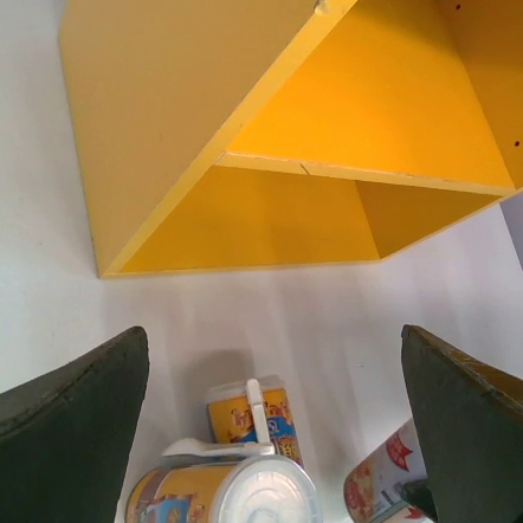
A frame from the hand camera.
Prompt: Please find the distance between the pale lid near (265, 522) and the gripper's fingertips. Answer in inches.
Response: Roughly 5.3 inches.

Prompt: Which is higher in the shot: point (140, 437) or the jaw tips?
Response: The jaw tips.

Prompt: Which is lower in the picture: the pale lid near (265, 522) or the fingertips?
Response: The pale lid near (265, 522).

